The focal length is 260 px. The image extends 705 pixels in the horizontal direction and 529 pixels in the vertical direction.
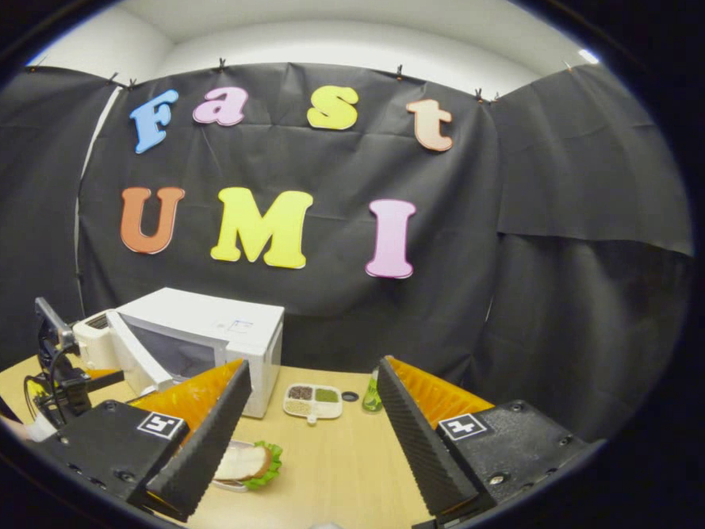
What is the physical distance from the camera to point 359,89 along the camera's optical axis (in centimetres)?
84.0

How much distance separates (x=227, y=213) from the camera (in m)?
0.83

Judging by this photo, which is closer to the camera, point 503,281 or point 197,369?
point 197,369

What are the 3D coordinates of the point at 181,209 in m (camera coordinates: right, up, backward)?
(-0.628, 0.237, -0.768)

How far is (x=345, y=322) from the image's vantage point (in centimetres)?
91.1

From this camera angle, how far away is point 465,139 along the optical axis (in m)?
0.86

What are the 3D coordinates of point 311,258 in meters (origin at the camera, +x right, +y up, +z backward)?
(-0.145, 0.022, -0.887)

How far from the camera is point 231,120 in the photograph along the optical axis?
760mm

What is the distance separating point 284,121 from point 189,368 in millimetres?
1031

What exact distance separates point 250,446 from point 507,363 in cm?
85.3

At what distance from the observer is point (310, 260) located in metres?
0.89

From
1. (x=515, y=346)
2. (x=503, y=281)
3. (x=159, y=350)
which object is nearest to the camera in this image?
(x=159, y=350)

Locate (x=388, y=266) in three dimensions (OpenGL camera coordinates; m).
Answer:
(0.129, -0.010, -0.906)

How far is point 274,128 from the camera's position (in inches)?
32.22

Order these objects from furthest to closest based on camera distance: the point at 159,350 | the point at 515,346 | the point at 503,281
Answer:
the point at 503,281, the point at 515,346, the point at 159,350

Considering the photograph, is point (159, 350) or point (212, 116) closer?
point (159, 350)

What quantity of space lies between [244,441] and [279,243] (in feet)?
2.35

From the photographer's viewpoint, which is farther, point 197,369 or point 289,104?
point 289,104

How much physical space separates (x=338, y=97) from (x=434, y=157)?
476mm

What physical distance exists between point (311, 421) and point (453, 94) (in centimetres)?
148.3

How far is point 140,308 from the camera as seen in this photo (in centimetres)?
46.4

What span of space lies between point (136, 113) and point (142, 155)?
0.29m

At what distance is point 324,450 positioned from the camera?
41.5 cm
